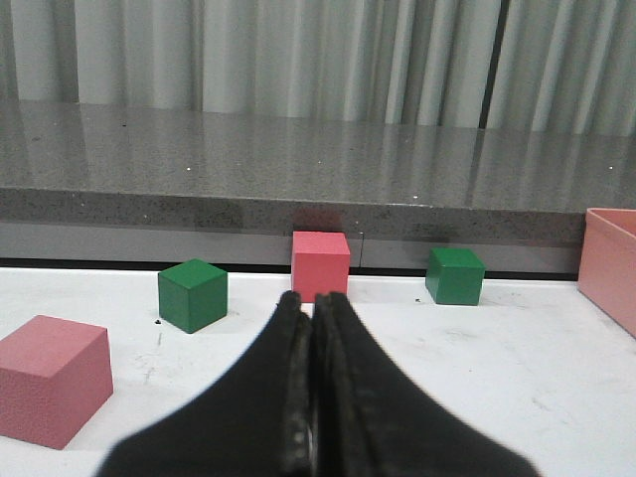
Find the depth of the point at (434, 76). Use inches. Roughly 45.6 inches.
Measure the point at (79, 324) to the point at (452, 56), straight line. Use inches. Roughly 41.3 inches.
what's the real distance the point at (617, 98) to the point at (327, 330)
Use inches. Roughly 55.1 inches.
Guess how far the point at (617, 98) is from the lens. Use inches. Roughly 48.8 inches.
ok so the point at (327, 330) and the point at (302, 38), which one is further away from the camera in this shot The point at (302, 38).
From the camera's point of view, is the point at (79, 324) or the point at (379, 69) farther away? The point at (379, 69).
I want to know how far the point at (379, 69) is from the point at (434, 76). Use inches. Roughly 5.2 inches.
